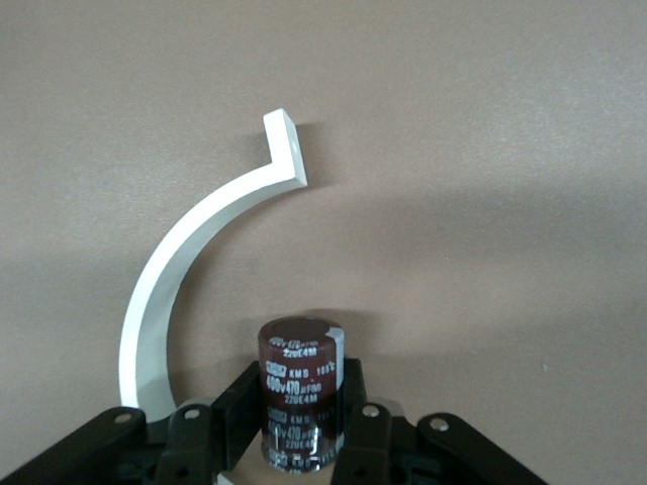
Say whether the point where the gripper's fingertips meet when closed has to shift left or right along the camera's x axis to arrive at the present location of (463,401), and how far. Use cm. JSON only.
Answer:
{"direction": "right", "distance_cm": 6.8}

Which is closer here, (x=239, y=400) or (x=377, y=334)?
(x=239, y=400)

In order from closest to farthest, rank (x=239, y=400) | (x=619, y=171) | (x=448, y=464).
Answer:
(x=448, y=464)
(x=239, y=400)
(x=619, y=171)

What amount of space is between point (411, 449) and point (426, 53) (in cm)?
14.0

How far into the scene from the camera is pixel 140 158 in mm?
165

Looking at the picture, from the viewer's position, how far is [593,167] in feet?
0.499

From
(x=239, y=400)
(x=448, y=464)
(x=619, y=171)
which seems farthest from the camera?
(x=619, y=171)

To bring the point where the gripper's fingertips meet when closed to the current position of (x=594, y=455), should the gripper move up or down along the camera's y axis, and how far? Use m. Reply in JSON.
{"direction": "down", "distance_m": 0.025}

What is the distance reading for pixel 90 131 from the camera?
165mm

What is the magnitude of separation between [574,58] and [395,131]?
73 millimetres

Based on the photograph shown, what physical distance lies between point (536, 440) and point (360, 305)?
0.093 metres

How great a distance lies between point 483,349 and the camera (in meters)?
0.161

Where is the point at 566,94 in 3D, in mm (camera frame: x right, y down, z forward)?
(93, -59, 150)

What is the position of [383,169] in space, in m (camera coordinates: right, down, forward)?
(0.023, -0.031, 0.158)

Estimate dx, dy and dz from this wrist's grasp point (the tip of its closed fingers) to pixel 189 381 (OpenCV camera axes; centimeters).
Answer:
(-5.0, -0.3, 0.7)

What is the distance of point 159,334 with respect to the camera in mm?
160

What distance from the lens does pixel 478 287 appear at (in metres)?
0.159

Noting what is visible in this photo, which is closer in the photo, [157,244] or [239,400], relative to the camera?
[239,400]

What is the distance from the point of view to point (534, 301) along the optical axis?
0.158 metres

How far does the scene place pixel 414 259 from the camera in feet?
0.525

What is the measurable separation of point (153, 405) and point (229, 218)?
0.266ft

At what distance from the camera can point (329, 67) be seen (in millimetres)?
156

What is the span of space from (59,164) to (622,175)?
0.231 m

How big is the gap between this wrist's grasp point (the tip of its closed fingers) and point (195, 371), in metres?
0.048

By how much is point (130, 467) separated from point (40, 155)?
138mm

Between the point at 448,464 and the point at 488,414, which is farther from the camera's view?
the point at 488,414

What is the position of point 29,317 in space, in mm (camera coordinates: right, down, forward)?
(-133, 32, 175)
